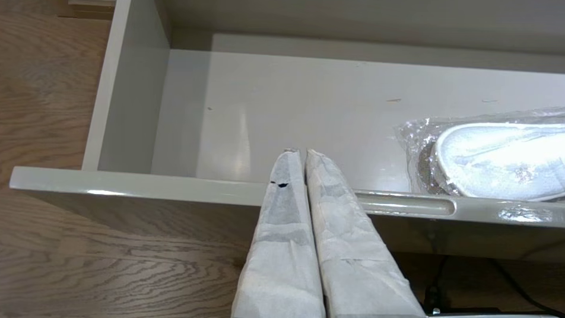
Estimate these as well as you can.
Q1. which of the surface at (230, 258) and the surface at (493, 111) does the camera see from farther away
A1. the surface at (230, 258)

Q2. distance camera the surface at (393, 142)
A2. 21.8 inches

Q3. How much distance separates the camera from the surface at (183, 312)?
A3. 32.7 inches

Q4. What is the depth value of the surface at (111, 45)?
A4. 15.6 inches

Q5. Please identify which of the surface at (269, 152) and the surface at (436, 270) is nearest the camera.
A5. the surface at (269, 152)

Q6. Report the point-to-point distance between the surface at (111, 45) and the surface at (230, 258).
A6. 23.4 inches

